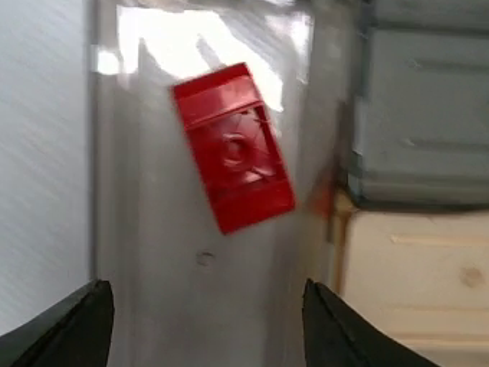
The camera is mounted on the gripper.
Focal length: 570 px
Does the tray seen at (x=338, y=223) lie on the left-hand or right-hand side of the gripper?
Right
Is the pointing axis of your fingers within 0.05 metres of the red brick seen at (x=233, y=147)?
Yes
would 0.04 metres of forward travel leave the gripper short of the red brick seen at (x=233, y=147)
Yes
Tell me how much farther the gripper must advance to line up with the tray seen at (x=338, y=223).
Around 0.033 metres
